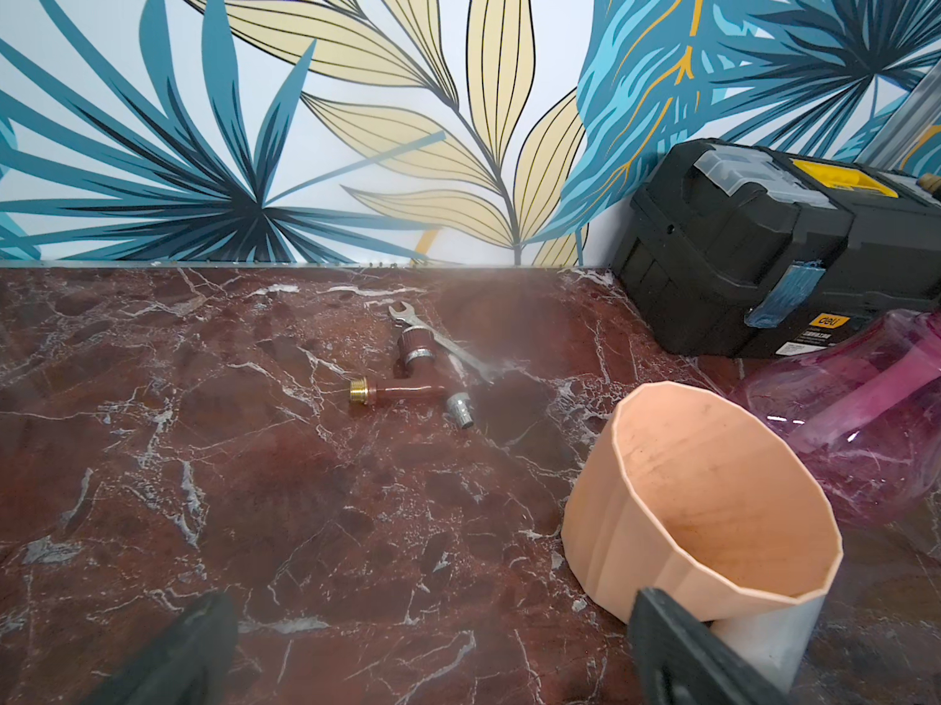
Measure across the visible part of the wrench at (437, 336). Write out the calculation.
Actual size ≈ 14.1 cm
Opposite edges: (392, 305), (495, 376)
Size in the image = √((495 − 392)² + (376 − 305)²) = 125 px
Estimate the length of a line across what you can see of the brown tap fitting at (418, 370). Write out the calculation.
Actual size ≈ 6.8 cm
Opposite edges: (412, 399), (429, 329)
Size in the image = √((429 − 412)² + (399 − 329)²) = 72 px
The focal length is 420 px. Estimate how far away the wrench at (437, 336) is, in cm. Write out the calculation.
Depth = focal length × actual size ÷ size in the image = 420 × 14.1 ÷ 125 = 47.4 cm
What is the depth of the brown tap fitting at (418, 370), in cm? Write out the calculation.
Depth = focal length × actual size ÷ size in the image = 420 × 6.8 ÷ 72 = 39.7 cm
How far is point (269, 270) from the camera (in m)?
0.49
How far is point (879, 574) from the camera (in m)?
0.38
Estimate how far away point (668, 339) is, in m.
0.52
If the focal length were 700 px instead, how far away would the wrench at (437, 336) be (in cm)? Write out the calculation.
Depth = focal length × actual size ÷ size in the image = 700 × 14.1 ÷ 125 = 79.0 cm
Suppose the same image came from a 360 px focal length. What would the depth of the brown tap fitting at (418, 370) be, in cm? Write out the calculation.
Depth = focal length × actual size ÷ size in the image = 360 × 6.8 ÷ 72 = 34.0 cm
